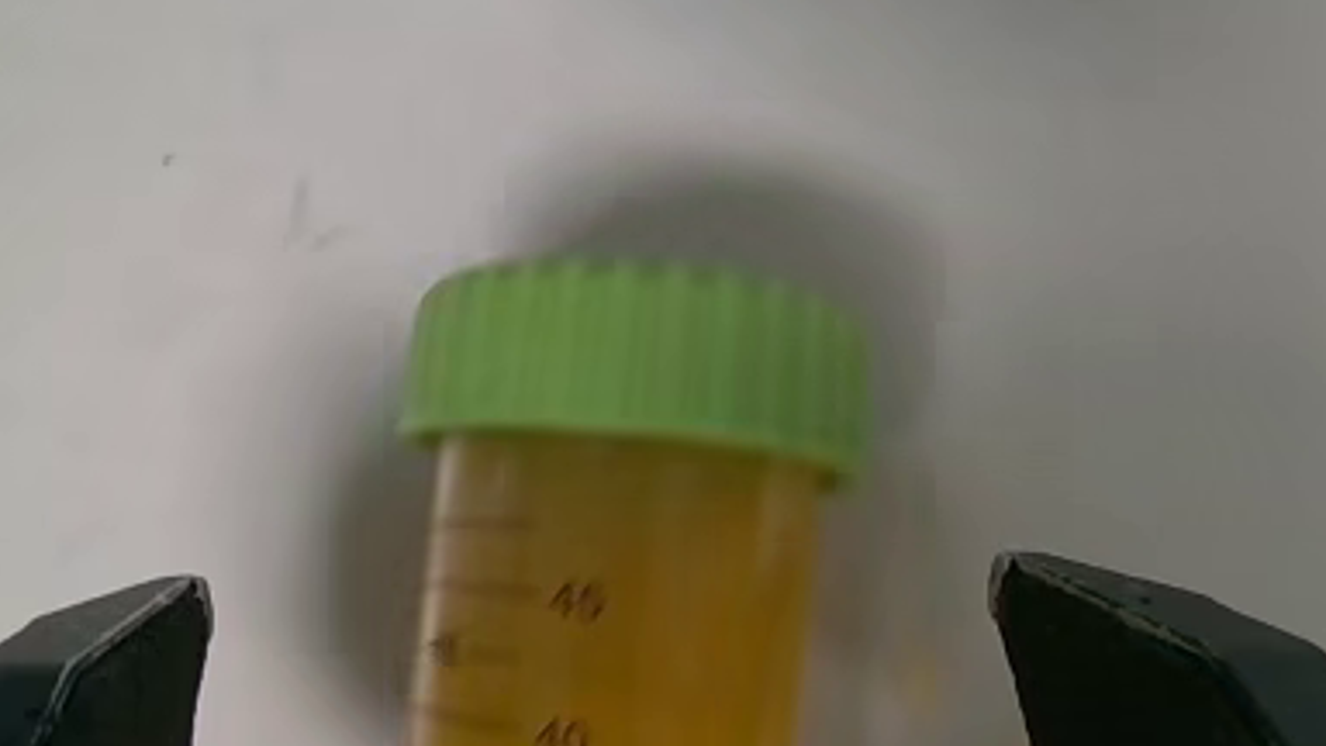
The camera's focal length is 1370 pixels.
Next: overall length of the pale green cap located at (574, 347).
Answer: 3.5 cm
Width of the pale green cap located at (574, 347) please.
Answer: 1.3 cm
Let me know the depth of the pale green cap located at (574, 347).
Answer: 10.1 cm
